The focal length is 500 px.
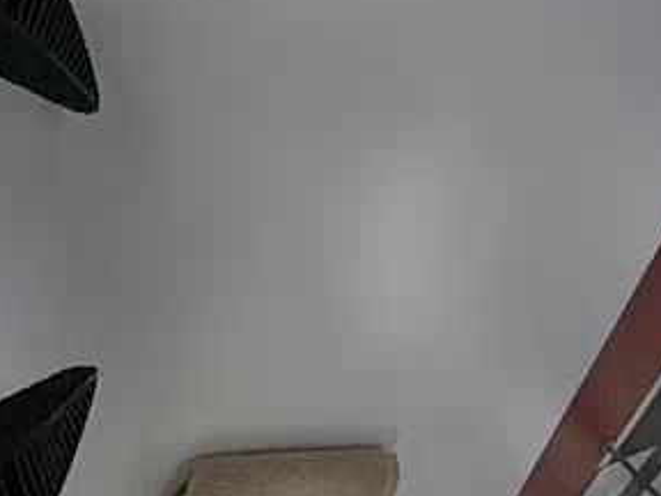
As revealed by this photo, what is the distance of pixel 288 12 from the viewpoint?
0.19m

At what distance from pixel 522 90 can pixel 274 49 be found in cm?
14.0

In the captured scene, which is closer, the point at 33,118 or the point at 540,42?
the point at 33,118

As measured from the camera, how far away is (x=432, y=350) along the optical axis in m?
0.36

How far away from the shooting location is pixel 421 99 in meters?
0.24

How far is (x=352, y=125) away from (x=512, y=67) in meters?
0.09

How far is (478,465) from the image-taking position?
0.51m

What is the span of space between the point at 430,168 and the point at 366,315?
10.0 centimetres

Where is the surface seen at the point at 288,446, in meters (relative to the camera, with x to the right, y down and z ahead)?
(-0.031, 0.142, 0.356)

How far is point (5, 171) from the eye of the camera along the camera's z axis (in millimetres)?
179

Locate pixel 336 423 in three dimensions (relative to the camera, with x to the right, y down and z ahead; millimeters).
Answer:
(3, 128, 364)

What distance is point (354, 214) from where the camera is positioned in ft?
0.87

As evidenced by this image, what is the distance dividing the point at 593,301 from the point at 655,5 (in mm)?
232

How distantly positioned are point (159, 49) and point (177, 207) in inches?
2.69

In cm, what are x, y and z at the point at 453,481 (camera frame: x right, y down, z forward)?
(12.2, 23.3, 50.8)

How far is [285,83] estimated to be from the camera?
208 mm

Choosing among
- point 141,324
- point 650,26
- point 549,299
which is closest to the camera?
point 141,324

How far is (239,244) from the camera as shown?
0.798ft

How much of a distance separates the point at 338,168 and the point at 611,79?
171mm

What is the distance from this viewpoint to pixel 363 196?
260 mm

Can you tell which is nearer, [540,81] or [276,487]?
[540,81]

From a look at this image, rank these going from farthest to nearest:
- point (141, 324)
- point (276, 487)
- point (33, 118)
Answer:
point (276, 487) > point (141, 324) > point (33, 118)

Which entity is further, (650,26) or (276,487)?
(276,487)
